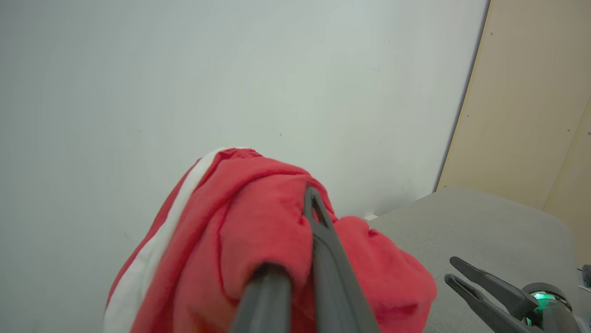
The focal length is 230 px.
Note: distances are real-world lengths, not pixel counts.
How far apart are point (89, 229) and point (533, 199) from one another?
1859 mm

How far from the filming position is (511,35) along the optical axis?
110.8cm

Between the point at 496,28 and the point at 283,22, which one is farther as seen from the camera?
the point at 496,28

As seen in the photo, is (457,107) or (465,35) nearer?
(465,35)

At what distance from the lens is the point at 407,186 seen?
1.299m

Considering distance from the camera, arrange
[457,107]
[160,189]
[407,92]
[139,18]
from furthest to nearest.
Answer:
[457,107] → [407,92] → [160,189] → [139,18]

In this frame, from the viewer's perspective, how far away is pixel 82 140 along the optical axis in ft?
1.353

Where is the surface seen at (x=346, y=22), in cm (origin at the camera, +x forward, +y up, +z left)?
(71.1, 49.7, -16.2)

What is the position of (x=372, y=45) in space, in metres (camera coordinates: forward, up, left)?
(0.812, 0.483, -0.283)

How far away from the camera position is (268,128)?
65.8 cm

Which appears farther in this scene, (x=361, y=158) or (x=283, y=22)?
(x=361, y=158)

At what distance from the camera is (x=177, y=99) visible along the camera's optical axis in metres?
0.495

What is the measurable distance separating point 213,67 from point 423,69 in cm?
100.6

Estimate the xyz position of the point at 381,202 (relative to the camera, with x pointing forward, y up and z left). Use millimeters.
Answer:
(1179, -134, -452)

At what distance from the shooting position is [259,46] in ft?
1.872

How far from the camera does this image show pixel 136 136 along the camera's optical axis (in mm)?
466

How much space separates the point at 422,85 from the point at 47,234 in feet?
4.695

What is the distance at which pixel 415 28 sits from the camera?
0.931 meters

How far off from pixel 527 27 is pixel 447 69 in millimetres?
416

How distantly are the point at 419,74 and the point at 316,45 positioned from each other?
0.651m

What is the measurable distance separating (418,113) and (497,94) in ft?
1.731

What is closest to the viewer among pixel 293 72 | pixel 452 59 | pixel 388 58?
pixel 293 72

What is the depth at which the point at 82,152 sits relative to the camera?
16.43 inches
